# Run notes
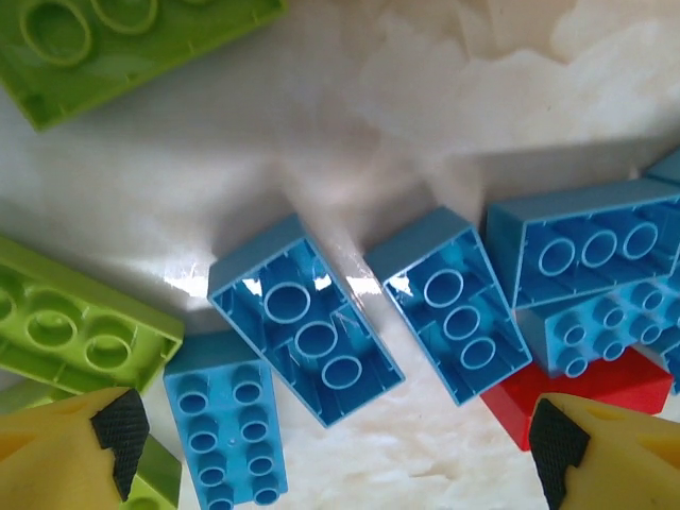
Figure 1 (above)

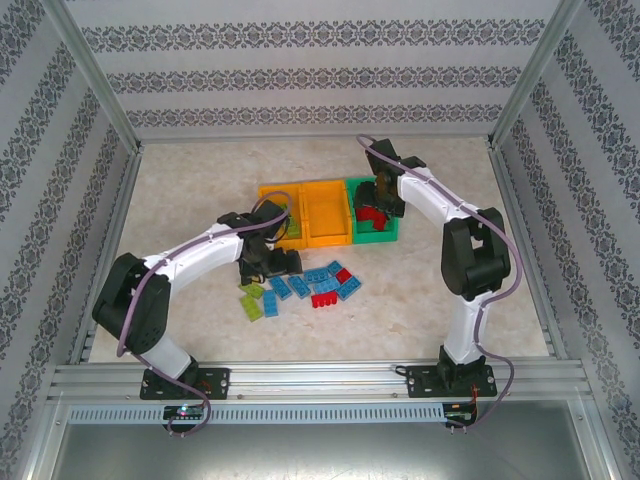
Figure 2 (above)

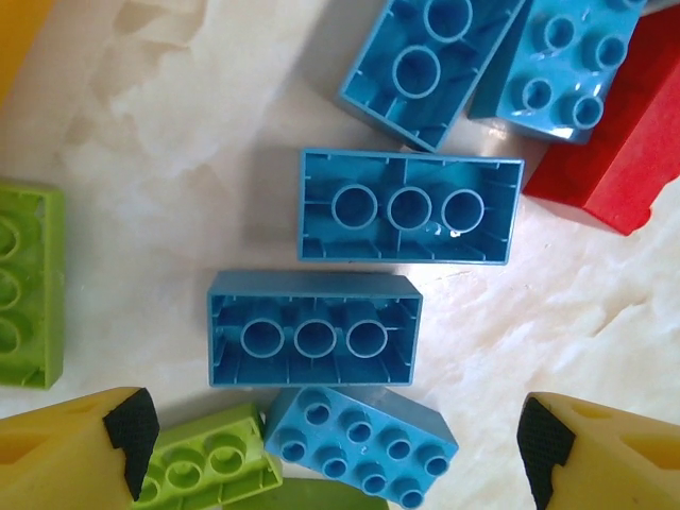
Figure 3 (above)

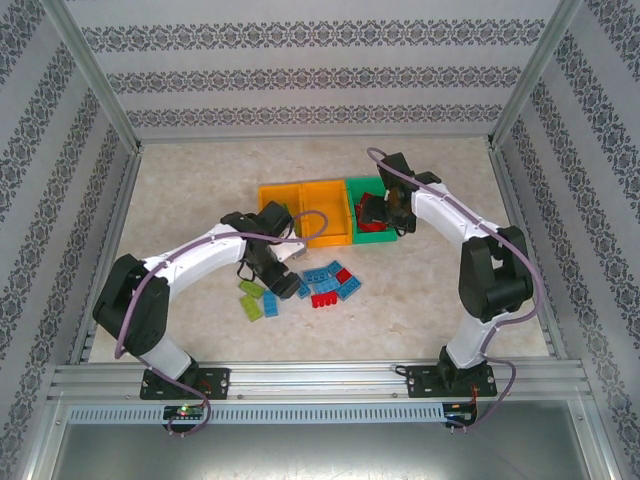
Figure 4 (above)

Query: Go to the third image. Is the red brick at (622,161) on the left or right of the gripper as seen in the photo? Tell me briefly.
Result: For the red brick at (622,161), it's right.
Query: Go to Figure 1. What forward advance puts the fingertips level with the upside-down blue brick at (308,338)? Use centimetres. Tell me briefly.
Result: Estimated 3.5 centimeters.
